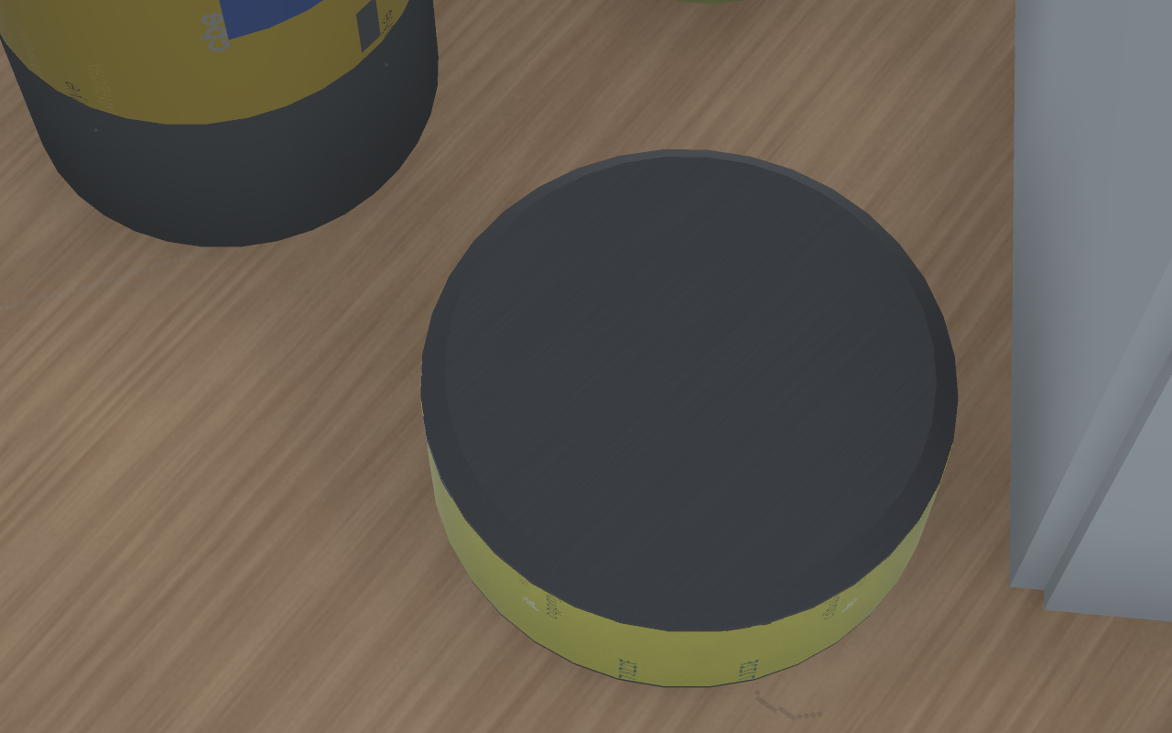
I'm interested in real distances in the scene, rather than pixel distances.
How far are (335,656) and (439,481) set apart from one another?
0.125 ft

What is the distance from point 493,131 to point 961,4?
94 millimetres

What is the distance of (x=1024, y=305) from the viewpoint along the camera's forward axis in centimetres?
37.1

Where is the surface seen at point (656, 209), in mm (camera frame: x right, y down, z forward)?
(12, -26, 352)

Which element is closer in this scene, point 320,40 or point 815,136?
point 320,40

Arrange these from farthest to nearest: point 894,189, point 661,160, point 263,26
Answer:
point 894,189, point 661,160, point 263,26

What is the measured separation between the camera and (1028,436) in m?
0.354

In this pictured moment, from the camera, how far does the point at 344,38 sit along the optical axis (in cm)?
35.0

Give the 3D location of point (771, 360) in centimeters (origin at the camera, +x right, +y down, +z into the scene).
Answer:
(2.9, -0.1, 33.9)

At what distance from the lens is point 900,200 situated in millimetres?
394

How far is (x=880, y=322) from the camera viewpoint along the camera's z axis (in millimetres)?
342

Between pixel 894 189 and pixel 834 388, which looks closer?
pixel 834 388

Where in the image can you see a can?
(686, 415)

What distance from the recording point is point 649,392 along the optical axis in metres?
0.337

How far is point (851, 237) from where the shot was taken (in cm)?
35.0

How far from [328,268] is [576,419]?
7.3cm

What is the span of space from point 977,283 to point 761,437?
0.073m

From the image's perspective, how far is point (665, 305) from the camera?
344 mm
